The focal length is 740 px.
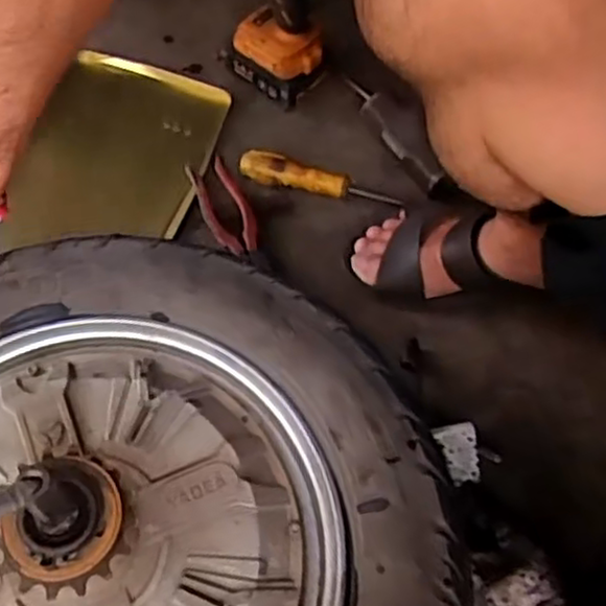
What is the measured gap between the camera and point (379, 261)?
0.713 metres

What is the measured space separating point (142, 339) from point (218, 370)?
51mm

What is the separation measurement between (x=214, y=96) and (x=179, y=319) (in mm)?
473

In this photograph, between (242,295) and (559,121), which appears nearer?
(559,121)

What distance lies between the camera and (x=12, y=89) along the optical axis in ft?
0.878

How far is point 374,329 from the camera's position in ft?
2.315

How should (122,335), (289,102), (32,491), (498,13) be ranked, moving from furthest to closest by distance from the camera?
1. (289,102)
2. (122,335)
3. (32,491)
4. (498,13)

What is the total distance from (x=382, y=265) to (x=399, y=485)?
33.7 cm

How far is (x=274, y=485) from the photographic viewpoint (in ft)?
1.321

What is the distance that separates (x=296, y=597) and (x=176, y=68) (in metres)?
0.672

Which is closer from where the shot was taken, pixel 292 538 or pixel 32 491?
pixel 32 491

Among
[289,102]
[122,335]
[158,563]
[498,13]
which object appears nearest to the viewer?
[498,13]

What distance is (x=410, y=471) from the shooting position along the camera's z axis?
16.07 inches

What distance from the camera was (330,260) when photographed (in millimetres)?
750

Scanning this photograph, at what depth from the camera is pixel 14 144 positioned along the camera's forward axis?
0.907ft

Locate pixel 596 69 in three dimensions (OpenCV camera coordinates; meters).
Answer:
(0.099, -0.079, 0.260)

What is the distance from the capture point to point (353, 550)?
0.390 m

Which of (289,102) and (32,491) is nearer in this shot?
(32,491)

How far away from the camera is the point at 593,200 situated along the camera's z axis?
0.330 metres

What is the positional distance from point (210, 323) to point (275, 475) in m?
0.099

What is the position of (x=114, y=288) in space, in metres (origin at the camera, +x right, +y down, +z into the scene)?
(-0.116, -0.009, 0.449)

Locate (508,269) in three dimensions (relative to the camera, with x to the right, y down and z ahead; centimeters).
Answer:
(16.3, -2.8, 61.2)

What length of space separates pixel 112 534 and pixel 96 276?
0.589ft
